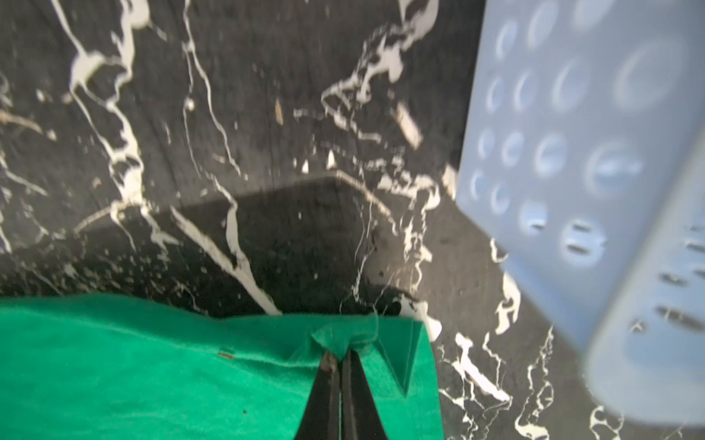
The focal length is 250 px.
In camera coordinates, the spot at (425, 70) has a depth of 10.1 centimeters.
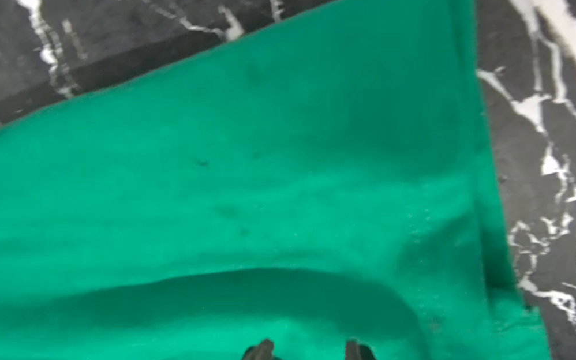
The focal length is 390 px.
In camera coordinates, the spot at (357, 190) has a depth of 13.4 centimeters.
